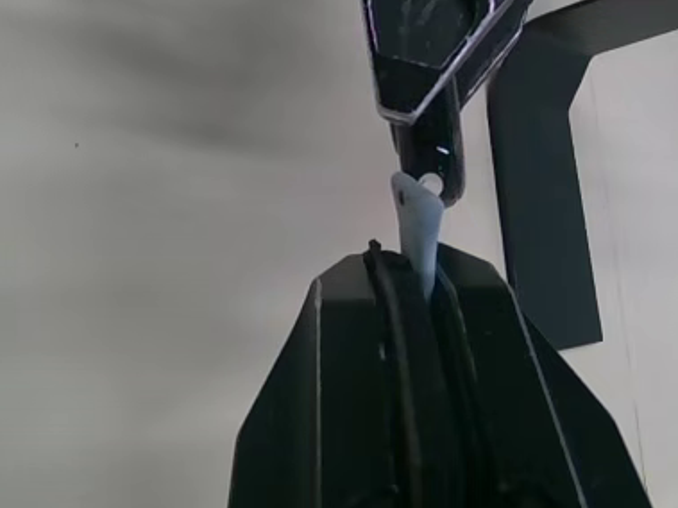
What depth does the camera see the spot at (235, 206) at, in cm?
17.4 cm
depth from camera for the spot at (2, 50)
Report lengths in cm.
13.9 cm
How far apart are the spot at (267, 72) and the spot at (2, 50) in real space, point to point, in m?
0.069 m
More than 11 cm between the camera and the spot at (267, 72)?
yes
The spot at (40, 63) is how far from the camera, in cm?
14.4 cm
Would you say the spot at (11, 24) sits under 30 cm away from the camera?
yes
